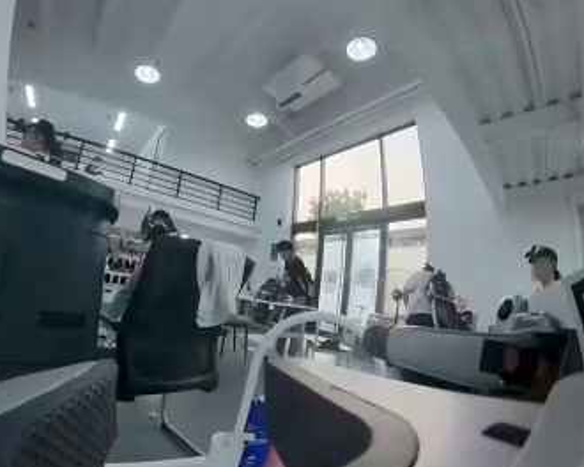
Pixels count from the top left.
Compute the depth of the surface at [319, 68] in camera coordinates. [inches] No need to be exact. About 191 inches.
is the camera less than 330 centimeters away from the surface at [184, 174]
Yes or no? No.
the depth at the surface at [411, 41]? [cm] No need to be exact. About 435 centimeters.
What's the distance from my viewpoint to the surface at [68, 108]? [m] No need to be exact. About 4.00 meters.
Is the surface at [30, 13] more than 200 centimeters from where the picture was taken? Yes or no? Yes.
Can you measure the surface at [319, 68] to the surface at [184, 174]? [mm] About 3759 millimeters.
